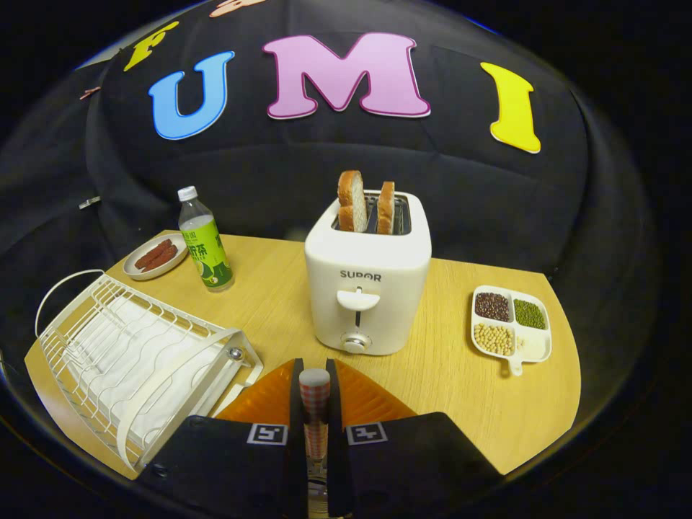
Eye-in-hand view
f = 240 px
Does the camera see point (x=223, y=170) at a greater distance than the orange ridged plate near (x=257, y=404)?
=> yep
depth of the green-labelled bottle near (x=205, y=242) relative to the wooden table near (x=463, y=404), how much more
Answer in centimetres. Just the number.
=> 11.9
Which is at a greater distance from the camera, the spoon near (x=315, y=396) or the white toaster near (x=365, y=281)?
=> white toaster
